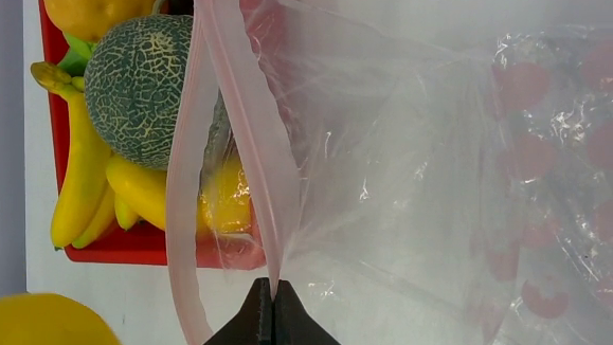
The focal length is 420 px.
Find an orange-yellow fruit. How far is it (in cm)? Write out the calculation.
Position in the image: (85, 4)
Endpoints: (46, 8), (151, 8)
Span in the image = 151 - 46 = 105 px
Real span ~ 7.7 cm
Depth = focal length * real span / span in the image = 420 * 7.7 / 105 = 30.8 cm
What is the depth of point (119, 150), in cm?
30.3
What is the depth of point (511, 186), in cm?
27.5
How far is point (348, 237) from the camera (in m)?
0.352
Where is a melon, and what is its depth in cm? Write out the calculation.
Position in the image: (133, 76)
Endpoints: (121, 155), (144, 17)
Span in the image = sqrt((144 - 121)**2 + (155 - 17)**2) = 140 px
Real span ~ 9.5 cm
Depth = focal length * real span / span in the image = 420 * 9.5 / 140 = 28.5 cm
